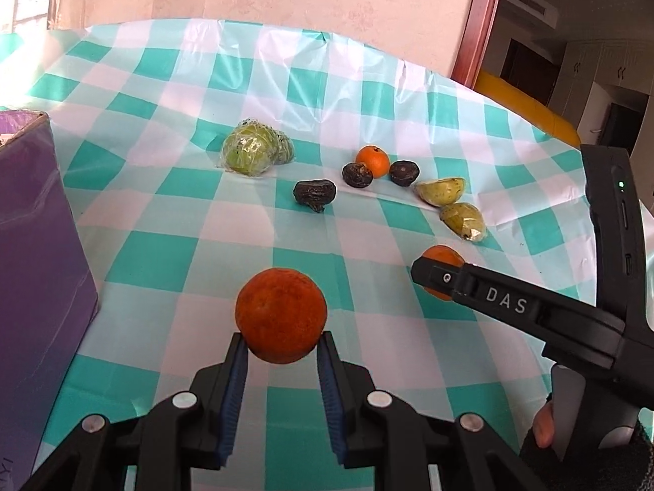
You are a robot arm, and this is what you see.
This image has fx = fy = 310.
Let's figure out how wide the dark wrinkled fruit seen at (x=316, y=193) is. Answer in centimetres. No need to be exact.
About 4 cm.
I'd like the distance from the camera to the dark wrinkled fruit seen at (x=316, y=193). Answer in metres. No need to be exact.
About 0.27 m.
